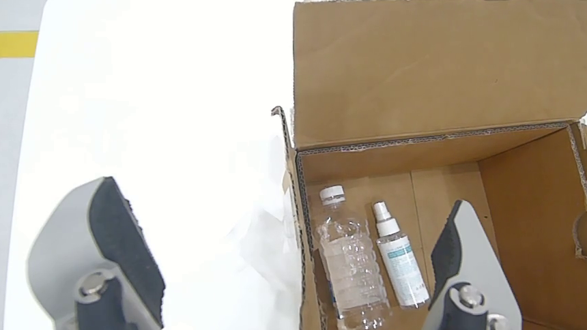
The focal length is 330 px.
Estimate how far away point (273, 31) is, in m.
0.485
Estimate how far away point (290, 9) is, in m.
0.494
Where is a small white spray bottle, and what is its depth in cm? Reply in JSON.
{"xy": [400, 253], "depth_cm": 41.3}
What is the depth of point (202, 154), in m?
0.448
